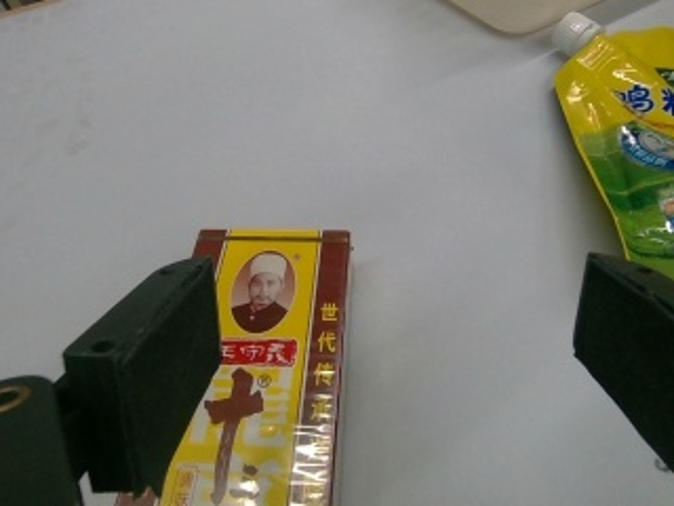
Does the gap between the lens and the spot at pixel (567, 308) exceed 8 centimetres? Answer in JSON.

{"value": true}

Does the gap between the lens and the spot at pixel (354, 159) exceed 13 centimetres? Answer in JSON.

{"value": true}

Does the gap between the lens and the box at (272, 348) exceed 7 centimetres? Answer in JSON.

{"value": true}

Does the gap between the lens and the spot at pixel (331, 32) exceed 13 centimetres? Answer in JSON.

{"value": true}

Does the gap between the lens and the spot at pixel (234, 473) exceed 20 centimetres? Answer in JSON.

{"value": false}

Does the gap between the lens and the spot at pixel (175, 167) exceed 11 centimetres? Answer in JSON.

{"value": true}

what is distance between the spot at pixel (552, 79) and the box at (272, 348)
Answer in centimeters. Answer in JSON.

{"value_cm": 22.4}

